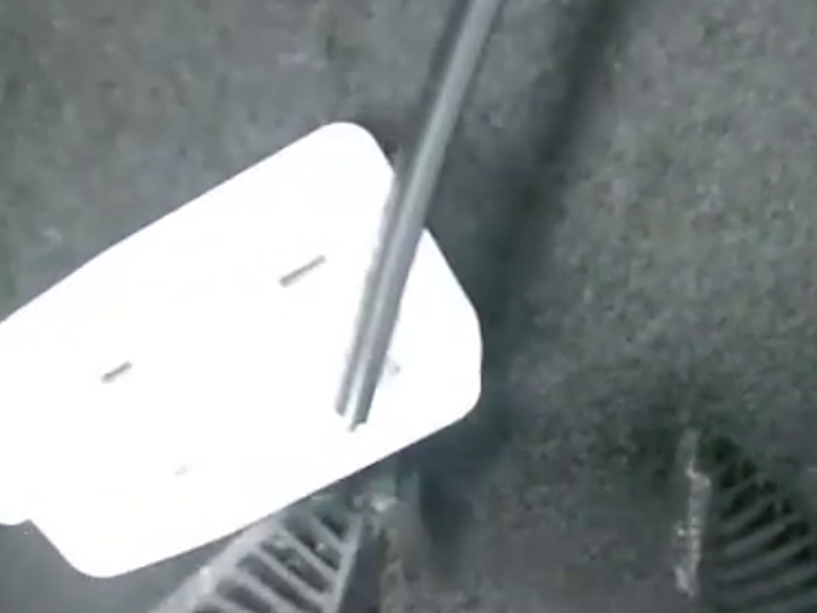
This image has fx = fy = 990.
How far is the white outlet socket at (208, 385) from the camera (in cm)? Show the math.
Real span: about 3.4 cm
Opposite edges: (125, 238), (279, 509)
Span in the image = sqrt((279 - 125)^2 + (509 - 238)^2) = 312 px
Distance = focal length * real span / span in the image = 990 * 3.4 / 312 = 10.8 cm
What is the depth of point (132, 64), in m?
0.105
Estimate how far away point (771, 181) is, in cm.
10.7
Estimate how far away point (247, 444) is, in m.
0.110
